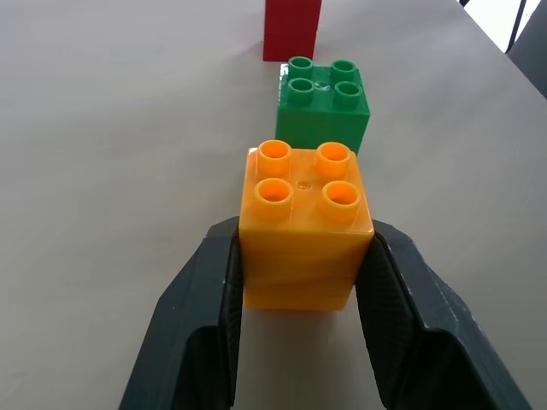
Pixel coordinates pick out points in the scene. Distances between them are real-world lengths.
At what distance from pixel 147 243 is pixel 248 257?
53 millimetres

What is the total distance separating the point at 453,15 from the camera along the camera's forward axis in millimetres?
284

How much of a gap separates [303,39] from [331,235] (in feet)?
0.55

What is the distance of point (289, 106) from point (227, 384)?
0.09 metres

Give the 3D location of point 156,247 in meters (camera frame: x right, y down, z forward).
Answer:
(-0.041, 0.015, 0.120)

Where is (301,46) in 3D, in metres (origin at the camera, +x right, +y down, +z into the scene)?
(0.017, -0.099, 0.208)

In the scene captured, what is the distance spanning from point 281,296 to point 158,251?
4.8 centimetres

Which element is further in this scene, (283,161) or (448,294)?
(283,161)

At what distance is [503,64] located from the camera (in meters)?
0.23

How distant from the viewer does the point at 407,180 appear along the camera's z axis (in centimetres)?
15.0

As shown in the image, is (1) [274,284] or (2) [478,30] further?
(2) [478,30]

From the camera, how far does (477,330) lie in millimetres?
60

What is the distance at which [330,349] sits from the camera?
9.0 cm

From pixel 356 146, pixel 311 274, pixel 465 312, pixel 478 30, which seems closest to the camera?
pixel 465 312

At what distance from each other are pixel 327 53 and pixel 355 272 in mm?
188

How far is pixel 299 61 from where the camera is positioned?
13.6cm

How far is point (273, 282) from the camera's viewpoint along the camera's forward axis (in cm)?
9.4

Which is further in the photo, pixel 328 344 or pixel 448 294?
pixel 328 344

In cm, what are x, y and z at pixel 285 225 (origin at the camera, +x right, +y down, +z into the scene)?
(0.3, 0.4, 8.0)

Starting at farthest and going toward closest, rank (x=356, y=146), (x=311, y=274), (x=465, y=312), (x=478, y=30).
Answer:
(x=478, y=30) > (x=356, y=146) > (x=311, y=274) > (x=465, y=312)

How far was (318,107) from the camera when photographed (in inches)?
4.61

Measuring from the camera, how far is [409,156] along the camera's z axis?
6.30 inches
